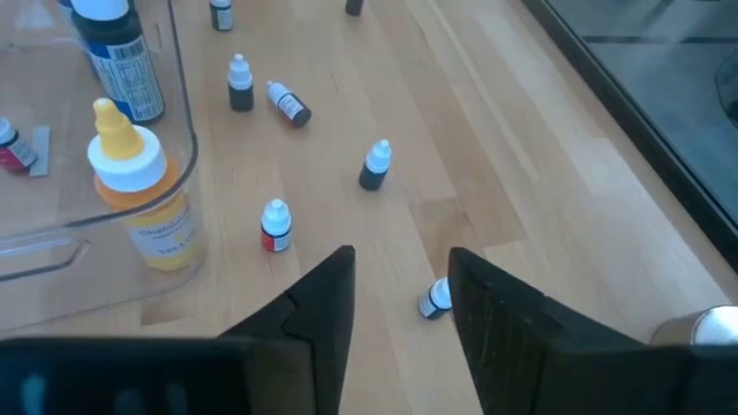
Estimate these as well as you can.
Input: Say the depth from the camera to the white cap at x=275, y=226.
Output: approx. 22.7 centimeters
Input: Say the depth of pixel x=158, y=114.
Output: approx. 28.7 centimeters
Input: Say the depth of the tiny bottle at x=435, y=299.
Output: approx. 23.4 centimeters
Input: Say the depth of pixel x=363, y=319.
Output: approx. 24.3 centimeters
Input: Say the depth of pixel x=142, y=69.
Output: approx. 24.7 centimeters
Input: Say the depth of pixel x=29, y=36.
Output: approx. 30.6 centimeters
